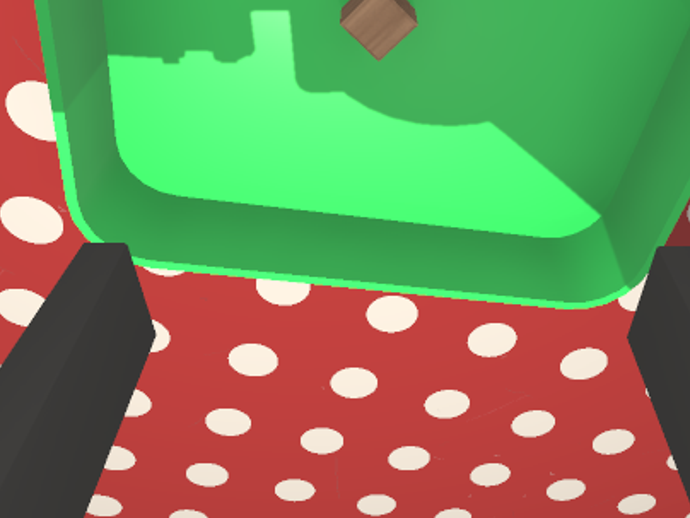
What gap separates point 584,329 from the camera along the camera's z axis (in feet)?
1.02

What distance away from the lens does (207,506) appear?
41.9cm

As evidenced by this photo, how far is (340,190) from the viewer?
25.7 cm

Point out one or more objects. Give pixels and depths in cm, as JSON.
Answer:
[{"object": "cube", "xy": [378, 16], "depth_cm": 19.3}]

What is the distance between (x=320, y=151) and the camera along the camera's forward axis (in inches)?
9.65

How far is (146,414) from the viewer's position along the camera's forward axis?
35.9cm

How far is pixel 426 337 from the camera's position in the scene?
1.037 feet

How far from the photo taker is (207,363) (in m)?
0.33
